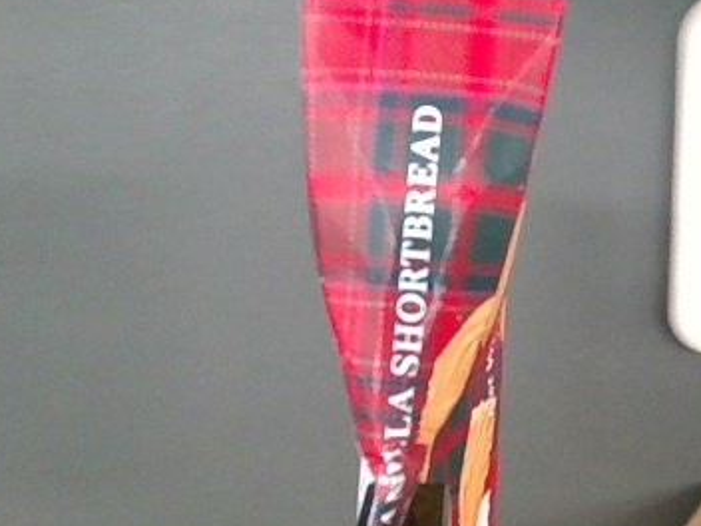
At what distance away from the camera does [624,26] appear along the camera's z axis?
1.751ft

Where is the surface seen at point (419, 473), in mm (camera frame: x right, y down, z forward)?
(11, 35, 126)

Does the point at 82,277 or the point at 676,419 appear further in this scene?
the point at 82,277

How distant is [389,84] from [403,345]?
0.132 feet

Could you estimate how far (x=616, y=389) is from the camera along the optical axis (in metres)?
0.58

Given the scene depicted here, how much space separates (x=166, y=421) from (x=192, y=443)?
2.8 centimetres

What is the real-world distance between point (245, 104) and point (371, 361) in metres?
0.50

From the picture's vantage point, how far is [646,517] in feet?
1.97

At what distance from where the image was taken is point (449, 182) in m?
0.12

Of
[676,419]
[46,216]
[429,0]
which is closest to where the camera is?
[429,0]

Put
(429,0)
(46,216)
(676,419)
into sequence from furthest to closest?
(46,216)
(676,419)
(429,0)

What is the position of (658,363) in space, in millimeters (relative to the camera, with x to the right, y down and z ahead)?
(239, 78, 574)

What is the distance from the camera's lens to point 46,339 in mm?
668

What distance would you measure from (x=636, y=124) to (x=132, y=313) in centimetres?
42.1

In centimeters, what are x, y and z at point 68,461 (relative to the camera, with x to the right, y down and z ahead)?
(-23.4, 16.8, 68.6)

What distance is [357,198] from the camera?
12.1cm

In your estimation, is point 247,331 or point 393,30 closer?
point 393,30

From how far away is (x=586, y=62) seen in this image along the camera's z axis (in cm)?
54.4

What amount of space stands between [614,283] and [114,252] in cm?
39.3

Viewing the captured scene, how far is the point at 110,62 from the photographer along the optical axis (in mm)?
613

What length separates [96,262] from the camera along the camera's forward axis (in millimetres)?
646

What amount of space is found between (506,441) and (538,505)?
6.2 centimetres
